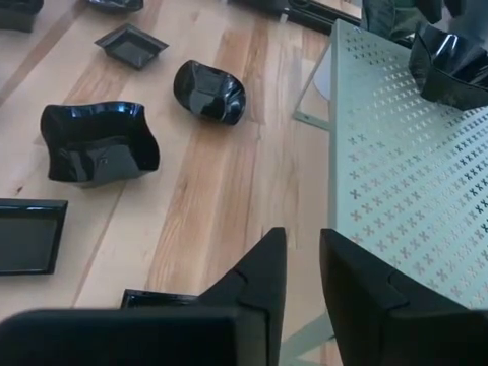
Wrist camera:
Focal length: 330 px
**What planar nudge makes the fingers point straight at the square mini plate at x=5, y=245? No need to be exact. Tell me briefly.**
21 cm to the left and 7 cm down.

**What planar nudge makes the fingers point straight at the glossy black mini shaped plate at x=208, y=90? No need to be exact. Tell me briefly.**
9 cm to the left and 2 cm up.

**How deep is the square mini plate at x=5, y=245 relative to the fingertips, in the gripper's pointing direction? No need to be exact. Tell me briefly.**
Approximately 11 cm.

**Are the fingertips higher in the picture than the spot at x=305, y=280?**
Yes.

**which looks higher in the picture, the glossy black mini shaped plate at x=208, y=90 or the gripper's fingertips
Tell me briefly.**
In the picture, the glossy black mini shaped plate at x=208, y=90 appears higher than the gripper's fingertips.

